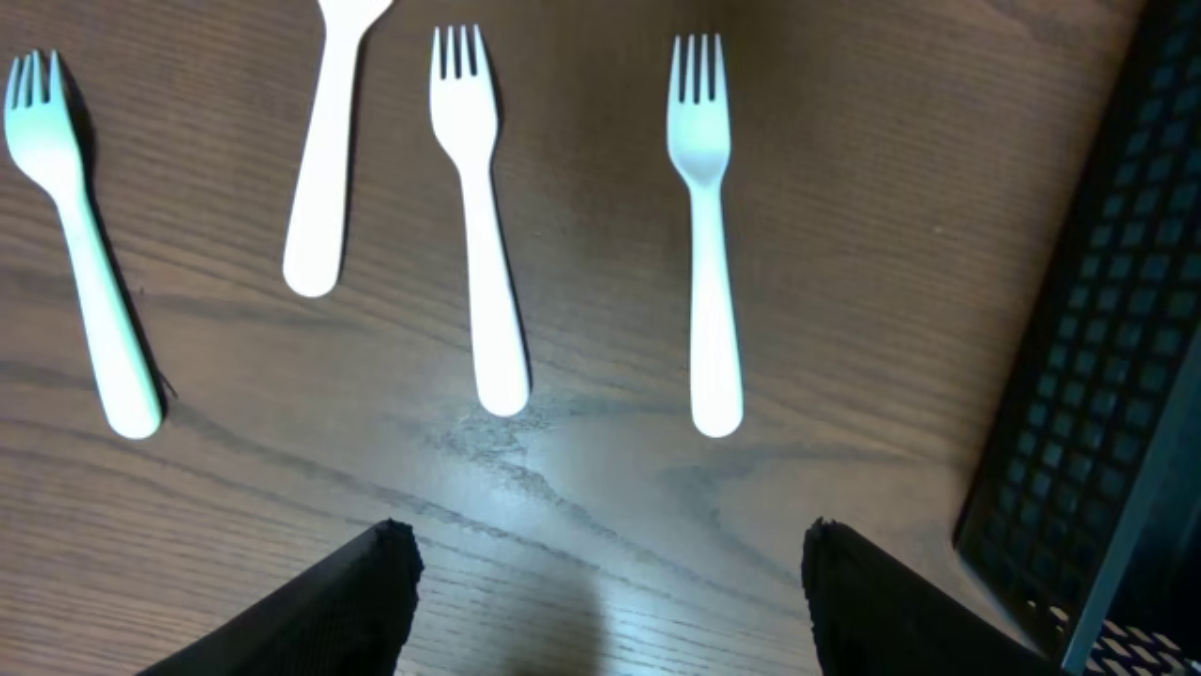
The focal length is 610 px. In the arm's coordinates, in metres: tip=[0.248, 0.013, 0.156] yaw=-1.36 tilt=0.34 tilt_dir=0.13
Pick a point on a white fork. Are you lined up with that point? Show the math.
White fork: pixel (699, 109)
Going straight down, the gripper lands at: (592, 373)
Error right in the picture ≈ 0.042 m
Error up in the picture ≈ 0.109 m
Picture right, in the arm's axes = (cos(yaw), sin(yaw)) = (cos(-1.36), sin(-1.36)) = (0.209, -0.978)
Picture up, in the arm's axes = (-sin(yaw), cos(yaw)) = (0.978, 0.209)
Move = error right · picture right + error up · picture up = 0.042 · (0.209, -0.978) + 0.109 · (0.978, 0.209) = (0.115, -0.018) m
Goal = tip + move = (0.248, 0.013) + (0.115, -0.018) = (0.363, -0.005) m
Length of the move = √(0.115² + (-0.018)²) = 0.116 m
Lined up (within 0.02 m)? 0.116 ≥ 0.02, so no
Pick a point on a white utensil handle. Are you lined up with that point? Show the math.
White utensil handle: pixel (715, 335)
Going straight down, the gripper lands at: (592, 373)
Error right in the picture ≈ 0.052 m
Error up in the picture ≈ 0.018 m
Picture right, in the arm's axes = (cos(yaw), sin(yaw)) = (cos(-1.36), sin(-1.36)) = (0.209, -0.978)
Picture up, in the arm's axes = (-sin(yaw), cos(yaw)) = (0.978, 0.209)
Move = error right · picture right + error up · picture up = 0.052 · (0.209, -0.978) + 0.018 · (0.978, 0.209) = (0.028, -0.047) m
Goal = tip + move = (0.248, 0.013) + (0.028, -0.047) = (0.276, -0.034) m
Length of the move = √(0.028² + (-0.047)²) = 0.055 m
Lined up (within 0.02 m)? 0.055 ≥ 0.02, so no
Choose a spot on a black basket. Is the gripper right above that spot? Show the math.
Black basket: pixel (1078, 537)
Going straight down, the gripper lands at: (592, 373)
Error right in the picture ≈ 0.165 m
Error up in the picture ≈ -0.043 m
Picture right, in the arm's axes = (cos(yaw), sin(yaw)) = (cos(-1.36), sin(-1.36)) = (0.209, -0.978)
Picture up, in the arm's axes = (-sin(yaw), cos(yaw)) = (0.978, 0.209)
Move = error right · picture right + error up · picture up = 0.165 · (0.209, -0.978) + (-0.043) · (0.978, 0.209) = (-0.008, -0.170) m
Goal = tip + move = (0.248, 0.013) + (-0.008, -0.170) = (0.240, -0.157) m
Length of the move = √((-0.008)² + (-0.170)²) = 0.170 m
Lined up (within 0.02 m)? 0.170 ≥ 0.02, so no
